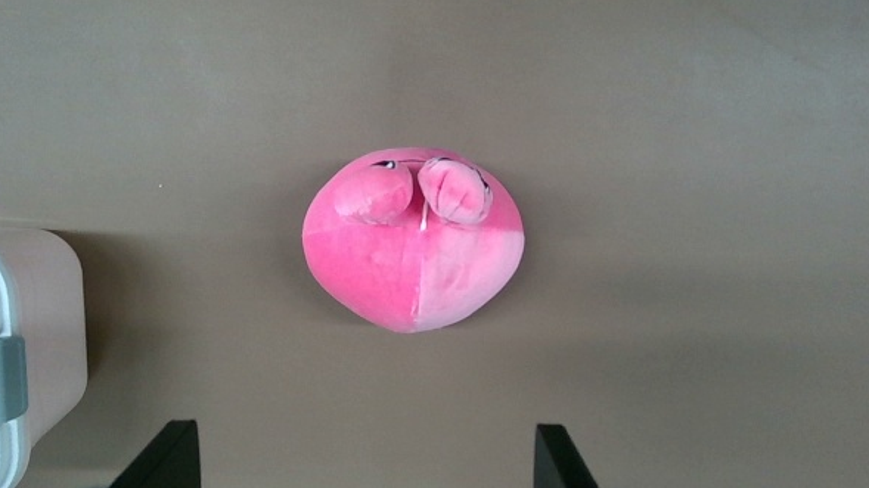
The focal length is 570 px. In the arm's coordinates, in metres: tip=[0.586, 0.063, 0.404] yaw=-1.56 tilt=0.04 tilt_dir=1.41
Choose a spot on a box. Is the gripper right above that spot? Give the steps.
Box: pixel (9, 283)
Spot straight below the gripper: (407, 271)
Gap right in the picture ≈ -0.307 m
Gap up in the picture ≈ -0.008 m
Picture right, in the arm's axes = (cos(yaw), sin(yaw)) = (cos(-1.56), sin(-1.56)) = (0.011, -1.000)
Picture up, in the arm's axes = (-sin(yaw), cos(yaw)) = (1.000, 0.011)
Move = gap right × picture right + gap up × picture up = -0.307 × (0.011, -1.000) + (-0.008) × (1.000, 0.011) = (-0.011, 0.307) m
Target = tip + move = (0.586, 0.063) + (-0.011, 0.307) = (0.575, 0.370) m
Distance to move = √((-0.011)² + 0.307²) = 0.307 m
Lined up (within 0.02 m)? 0.307 ≥ 0.02, so no
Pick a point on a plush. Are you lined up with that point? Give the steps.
Plush: pixel (412, 235)
Spot straight below the gripper: (407, 271)
Gap right in the picture ≈ 0.004 m
Gap up in the picture ≈ 0.028 m
Picture right, in the arm's axes = (cos(yaw), sin(yaw)) = (cos(-1.56), sin(-1.56)) = (0.011, -1.000)
Picture up, in the arm's axes = (-sin(yaw), cos(yaw)) = (1.000, 0.011)
Move = gap right × picture right + gap up × picture up = 0.004 × (0.011, -1.000) + 0.028 × (1.000, 0.011) = (0.028, -0.004) m
Target = tip + move = (0.586, 0.063) + (0.028, -0.004) = (0.614, 0.059) m
Distance to move = √(0.028² + (-0.004)²) = 0.028 m
Lined up (within 0.02 m)? 0.028 ≥ 0.02, so no
